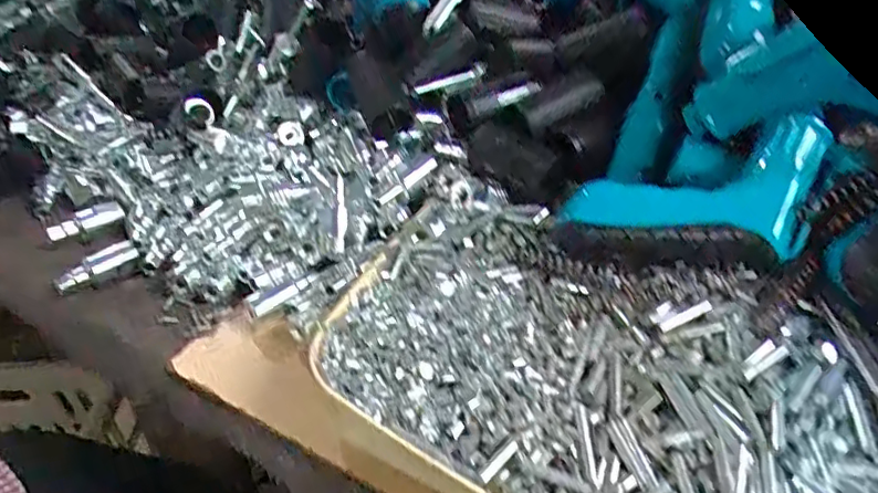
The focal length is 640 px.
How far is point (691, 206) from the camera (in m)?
0.328
